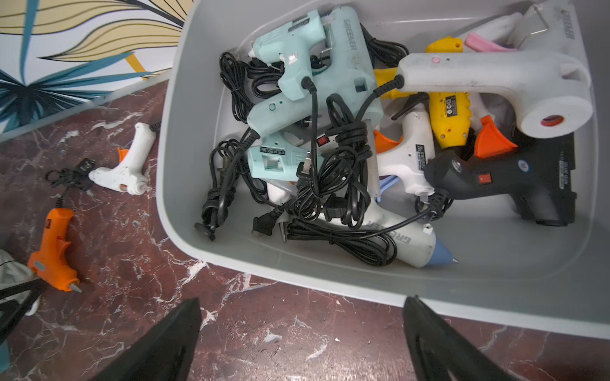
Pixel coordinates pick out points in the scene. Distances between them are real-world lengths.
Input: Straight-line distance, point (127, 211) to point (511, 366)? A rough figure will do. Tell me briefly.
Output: Going straight from point (127, 211) to point (511, 366) covers 54 cm.
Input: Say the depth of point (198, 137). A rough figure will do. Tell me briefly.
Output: Point (198, 137) has a depth from the camera of 29 cm.
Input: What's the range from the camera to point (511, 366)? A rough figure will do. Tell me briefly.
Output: Point (511, 366) sits 22 cm from the camera.
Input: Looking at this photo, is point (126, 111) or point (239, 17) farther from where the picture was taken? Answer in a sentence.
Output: Checking point (126, 111) against point (239, 17), the farther from the camera turns out to be point (126, 111).
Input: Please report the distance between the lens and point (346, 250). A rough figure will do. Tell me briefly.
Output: Along the camera's viewing axis, point (346, 250) is 24 cm out.
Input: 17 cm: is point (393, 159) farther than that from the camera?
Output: Yes
